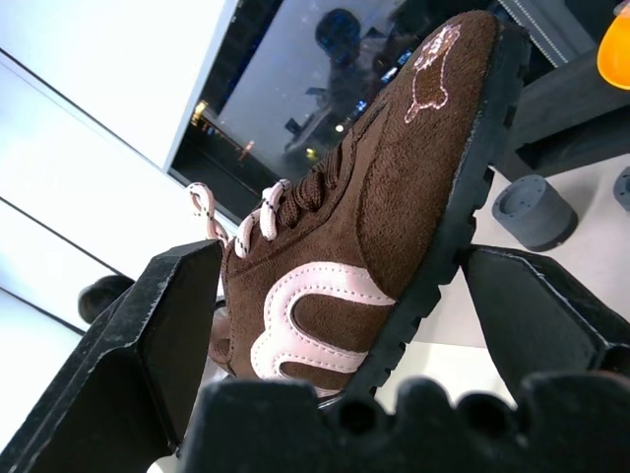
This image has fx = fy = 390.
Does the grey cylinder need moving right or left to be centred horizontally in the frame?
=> left
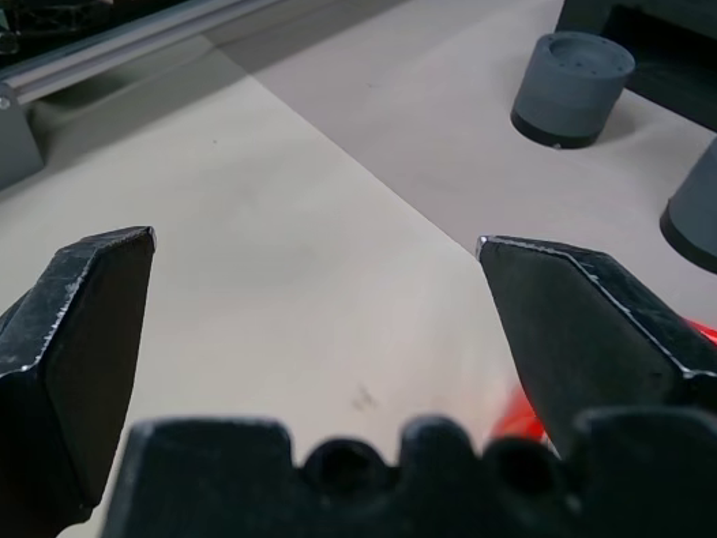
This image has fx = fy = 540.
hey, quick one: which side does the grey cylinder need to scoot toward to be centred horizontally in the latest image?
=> left
